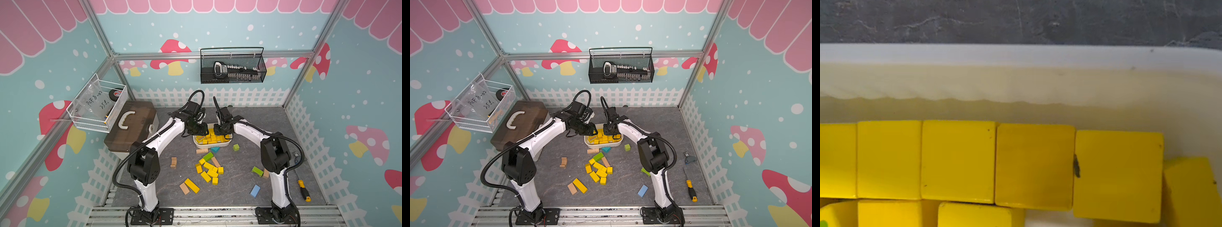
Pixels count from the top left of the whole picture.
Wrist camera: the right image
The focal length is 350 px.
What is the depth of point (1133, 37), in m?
0.156
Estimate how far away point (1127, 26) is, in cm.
15.7
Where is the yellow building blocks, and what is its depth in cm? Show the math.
Position in the image: (958, 160)
Endpoints: (921, 160), (993, 162)
Size in pixels = sqrt((993 - 921)**2 + (162 - 160)**2) = 72 px
Real size ~ 3.0 cm
Depth = focal length * real size / size in pixels = 350 * 3.0 / 72 = 14.6 cm
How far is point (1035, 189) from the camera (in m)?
0.134
